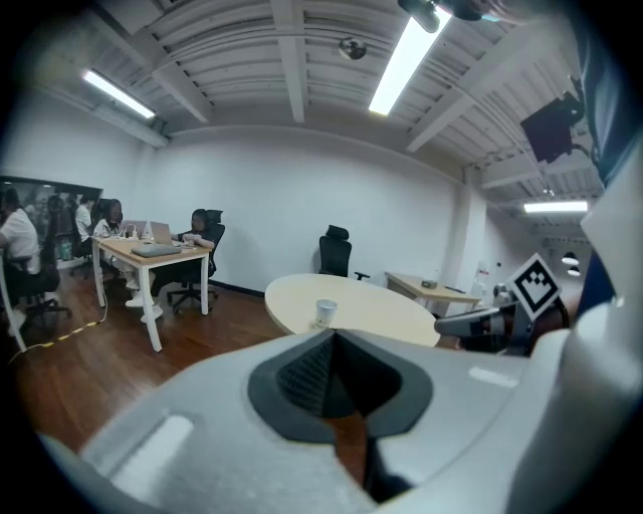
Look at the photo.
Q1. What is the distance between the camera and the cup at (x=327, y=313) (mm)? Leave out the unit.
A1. 468

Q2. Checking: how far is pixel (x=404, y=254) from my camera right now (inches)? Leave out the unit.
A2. 80.5

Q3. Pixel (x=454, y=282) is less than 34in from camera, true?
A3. no

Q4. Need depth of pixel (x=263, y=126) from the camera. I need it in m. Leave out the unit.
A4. 1.580

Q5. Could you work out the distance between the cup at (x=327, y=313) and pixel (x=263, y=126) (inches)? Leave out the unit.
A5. 93.2

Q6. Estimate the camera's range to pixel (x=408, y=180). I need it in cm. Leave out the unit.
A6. 191.0

